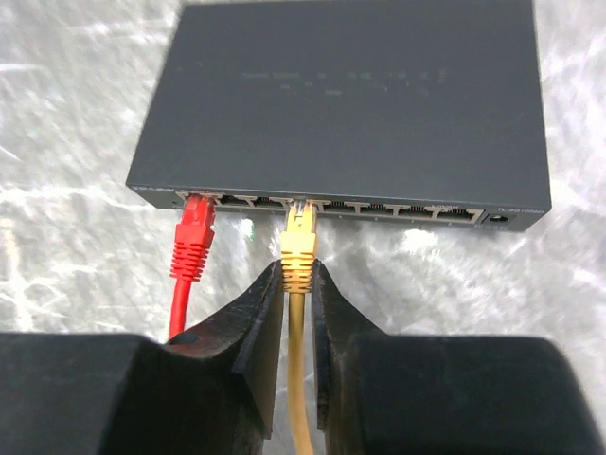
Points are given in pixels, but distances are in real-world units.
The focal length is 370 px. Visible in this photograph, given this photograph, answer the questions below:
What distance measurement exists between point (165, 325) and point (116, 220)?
0.065 meters

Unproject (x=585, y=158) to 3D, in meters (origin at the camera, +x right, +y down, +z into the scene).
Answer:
(0.125, -0.030, 0.167)

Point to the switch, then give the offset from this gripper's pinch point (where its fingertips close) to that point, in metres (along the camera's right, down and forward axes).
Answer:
[350, 104], offset (0.023, -0.069, 0.008)

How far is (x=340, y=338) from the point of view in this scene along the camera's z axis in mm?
76

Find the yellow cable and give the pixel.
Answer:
(298,378)

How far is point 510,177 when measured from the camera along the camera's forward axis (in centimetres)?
13.8

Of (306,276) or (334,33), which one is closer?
(306,276)

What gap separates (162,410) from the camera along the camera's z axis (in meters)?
0.039

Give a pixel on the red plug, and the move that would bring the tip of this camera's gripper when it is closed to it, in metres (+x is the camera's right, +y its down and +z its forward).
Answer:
[194, 238], offset (-0.042, -0.013, 0.003)

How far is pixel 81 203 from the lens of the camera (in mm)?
213

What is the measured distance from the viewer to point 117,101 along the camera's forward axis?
0.213 m

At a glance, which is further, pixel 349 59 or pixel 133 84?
pixel 133 84

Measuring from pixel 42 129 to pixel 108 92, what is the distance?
49 mm

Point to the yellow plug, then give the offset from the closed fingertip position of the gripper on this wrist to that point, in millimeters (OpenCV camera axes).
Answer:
[298,238], offset (1, -14, -9)

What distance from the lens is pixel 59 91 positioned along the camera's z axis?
0.725 feet

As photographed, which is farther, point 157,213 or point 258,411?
point 157,213

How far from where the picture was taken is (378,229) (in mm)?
182

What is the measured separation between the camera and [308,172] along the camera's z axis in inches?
5.92

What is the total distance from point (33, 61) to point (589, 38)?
30.3 centimetres

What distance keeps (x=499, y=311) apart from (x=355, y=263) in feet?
0.227

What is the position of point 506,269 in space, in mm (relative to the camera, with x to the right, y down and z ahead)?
(90, 20, 171)
